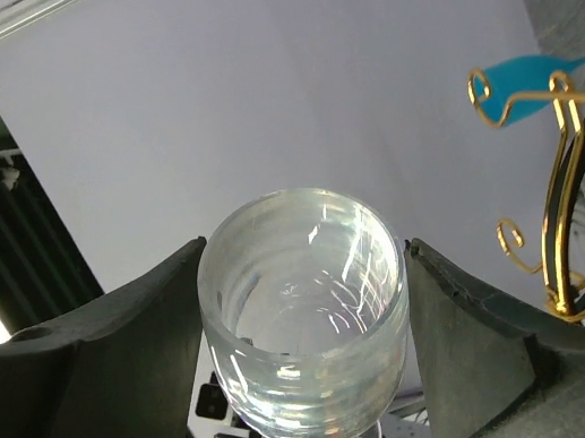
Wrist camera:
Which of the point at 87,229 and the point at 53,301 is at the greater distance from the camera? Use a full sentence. Measured from the camera, the farther of the point at 87,229 and the point at 53,301 is the point at 53,301.
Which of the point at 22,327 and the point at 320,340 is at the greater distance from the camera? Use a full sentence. Measured from the camera, the farther of the point at 22,327 and the point at 320,340 is the point at 22,327.
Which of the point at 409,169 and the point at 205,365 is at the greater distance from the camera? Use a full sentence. Measured from the camera, the farther of the point at 409,169 and the point at 205,365 is the point at 205,365.
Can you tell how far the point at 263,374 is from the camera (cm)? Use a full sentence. The distance between the lens and the point at 263,374 is 12.8 centimetres.
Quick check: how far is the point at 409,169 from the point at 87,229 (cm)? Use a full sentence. The point at 409,169 and the point at 87,229 sit about 64.0 centimetres from each other.
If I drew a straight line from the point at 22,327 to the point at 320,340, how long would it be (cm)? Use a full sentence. The distance separating the point at 22,327 and the point at 320,340 is roughly 257.3 centimetres.
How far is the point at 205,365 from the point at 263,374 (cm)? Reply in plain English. Straight-line distance, the point at 205,365 to the point at 263,374: 89.1 centimetres.
